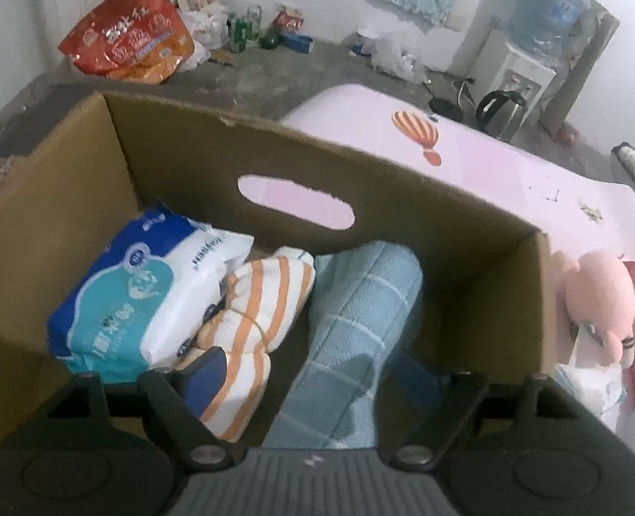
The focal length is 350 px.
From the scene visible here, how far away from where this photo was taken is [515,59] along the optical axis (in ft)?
3.61

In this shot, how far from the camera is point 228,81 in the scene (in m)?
1.15

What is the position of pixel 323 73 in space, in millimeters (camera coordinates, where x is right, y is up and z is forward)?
(27, 742, 1267)

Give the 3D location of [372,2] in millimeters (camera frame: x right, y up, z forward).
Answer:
(249, 1139, 1234)

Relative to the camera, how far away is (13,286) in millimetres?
146

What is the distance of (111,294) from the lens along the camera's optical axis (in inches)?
7.10

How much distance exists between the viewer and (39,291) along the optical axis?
0.17m

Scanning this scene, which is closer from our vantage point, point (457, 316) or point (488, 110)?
point (457, 316)

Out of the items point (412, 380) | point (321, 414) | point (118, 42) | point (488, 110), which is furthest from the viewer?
point (488, 110)

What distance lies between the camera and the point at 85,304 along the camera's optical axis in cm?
17.4

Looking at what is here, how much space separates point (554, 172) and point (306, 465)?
21.16 inches

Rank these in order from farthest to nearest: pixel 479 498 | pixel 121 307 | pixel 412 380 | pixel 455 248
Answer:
1. pixel 455 248
2. pixel 121 307
3. pixel 412 380
4. pixel 479 498

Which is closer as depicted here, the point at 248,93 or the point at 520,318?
the point at 520,318

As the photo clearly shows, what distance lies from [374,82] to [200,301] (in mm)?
1369

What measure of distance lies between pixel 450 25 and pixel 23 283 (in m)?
1.74

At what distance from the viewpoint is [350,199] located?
20.1cm

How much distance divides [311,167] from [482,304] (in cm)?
13.3

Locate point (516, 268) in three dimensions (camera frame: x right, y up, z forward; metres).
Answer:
(0.113, -0.005, 0.175)

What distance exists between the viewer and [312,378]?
16.0 cm

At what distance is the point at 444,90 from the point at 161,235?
5.046ft

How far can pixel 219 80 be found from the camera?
3.756 feet

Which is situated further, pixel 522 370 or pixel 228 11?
pixel 228 11

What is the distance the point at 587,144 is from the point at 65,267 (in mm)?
2260
